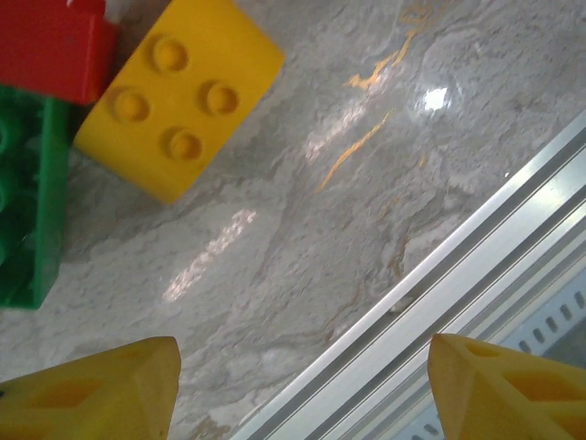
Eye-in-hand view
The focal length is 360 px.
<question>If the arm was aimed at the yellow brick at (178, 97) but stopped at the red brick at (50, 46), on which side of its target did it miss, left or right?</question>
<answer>left</answer>
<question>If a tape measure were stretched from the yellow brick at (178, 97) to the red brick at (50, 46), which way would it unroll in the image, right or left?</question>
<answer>left</answer>
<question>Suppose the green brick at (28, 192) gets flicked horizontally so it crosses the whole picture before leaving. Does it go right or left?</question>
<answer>right</answer>
